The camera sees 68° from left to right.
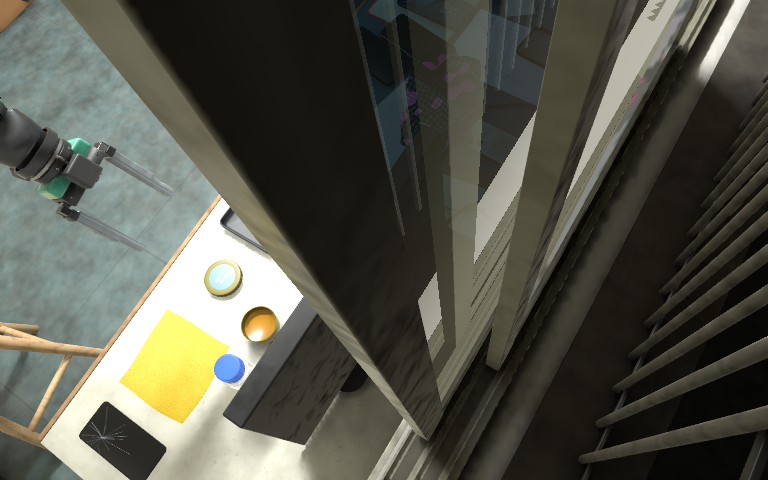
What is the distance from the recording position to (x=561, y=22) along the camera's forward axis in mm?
190

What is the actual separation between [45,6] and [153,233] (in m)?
1.335

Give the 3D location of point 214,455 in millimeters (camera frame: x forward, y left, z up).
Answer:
(942, 279, -354)

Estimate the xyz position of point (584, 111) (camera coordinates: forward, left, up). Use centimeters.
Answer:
(22.7, -7.9, 5.1)

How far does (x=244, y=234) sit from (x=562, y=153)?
911mm

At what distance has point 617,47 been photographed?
223 mm

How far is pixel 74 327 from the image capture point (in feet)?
6.245

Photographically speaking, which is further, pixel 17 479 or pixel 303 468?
pixel 17 479

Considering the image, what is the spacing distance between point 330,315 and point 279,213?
3.37 inches

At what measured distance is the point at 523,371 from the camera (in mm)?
743

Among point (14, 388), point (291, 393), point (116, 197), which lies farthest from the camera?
point (116, 197)

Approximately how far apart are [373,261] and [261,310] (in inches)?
33.91

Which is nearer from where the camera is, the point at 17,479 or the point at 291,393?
the point at 291,393

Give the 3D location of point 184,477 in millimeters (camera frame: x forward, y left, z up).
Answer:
(934, 325, -387)

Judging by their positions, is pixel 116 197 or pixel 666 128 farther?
pixel 116 197

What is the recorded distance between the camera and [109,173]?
84.07 inches

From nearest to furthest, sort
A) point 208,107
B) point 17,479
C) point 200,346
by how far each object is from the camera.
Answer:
point 208,107 → point 200,346 → point 17,479

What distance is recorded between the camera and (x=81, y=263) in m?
1.997

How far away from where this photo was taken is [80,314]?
1.920 metres

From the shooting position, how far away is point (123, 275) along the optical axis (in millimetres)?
1958

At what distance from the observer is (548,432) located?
2.296 ft

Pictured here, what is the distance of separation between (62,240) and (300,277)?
7.181 ft

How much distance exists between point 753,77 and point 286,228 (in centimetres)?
96.2
